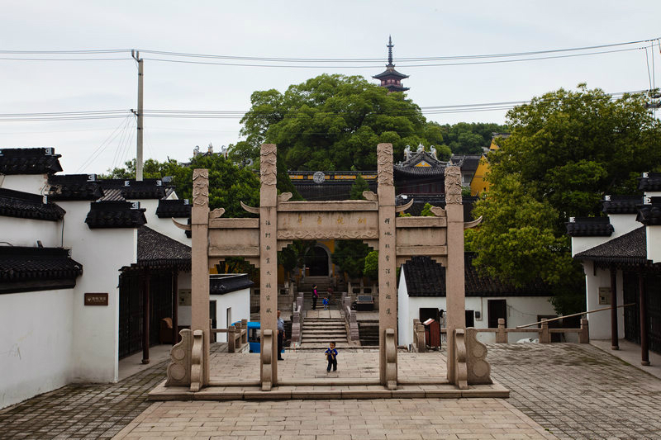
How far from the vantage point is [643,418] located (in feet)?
39.5

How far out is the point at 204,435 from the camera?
1108cm

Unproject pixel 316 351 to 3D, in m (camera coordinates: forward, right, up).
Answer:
(22.97, -0.57, -5.17)

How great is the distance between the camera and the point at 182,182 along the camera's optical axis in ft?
118

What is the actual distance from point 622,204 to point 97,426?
1908 cm

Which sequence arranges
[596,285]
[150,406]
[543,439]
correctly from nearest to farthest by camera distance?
[543,439] → [150,406] → [596,285]

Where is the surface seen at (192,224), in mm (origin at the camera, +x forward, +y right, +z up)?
(14555, -3450, -124)

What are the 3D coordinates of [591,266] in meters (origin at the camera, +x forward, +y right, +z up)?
(22.08, 9.86, -1.75)

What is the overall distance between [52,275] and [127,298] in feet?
16.7

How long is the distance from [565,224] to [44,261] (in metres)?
18.5

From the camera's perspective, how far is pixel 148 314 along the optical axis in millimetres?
18703

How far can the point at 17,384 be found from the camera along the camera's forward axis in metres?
13.2

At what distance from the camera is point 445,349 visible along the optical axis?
20656 millimetres

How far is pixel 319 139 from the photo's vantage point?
59.7 meters

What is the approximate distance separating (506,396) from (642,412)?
282 centimetres

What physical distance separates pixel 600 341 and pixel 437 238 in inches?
445

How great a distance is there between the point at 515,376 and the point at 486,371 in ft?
9.03

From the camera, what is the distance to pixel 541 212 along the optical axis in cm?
2439

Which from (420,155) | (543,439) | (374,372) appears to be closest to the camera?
(543,439)

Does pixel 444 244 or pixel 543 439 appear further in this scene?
pixel 444 244

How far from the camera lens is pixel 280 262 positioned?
127 feet

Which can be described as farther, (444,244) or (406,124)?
(406,124)

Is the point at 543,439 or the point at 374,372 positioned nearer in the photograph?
the point at 543,439
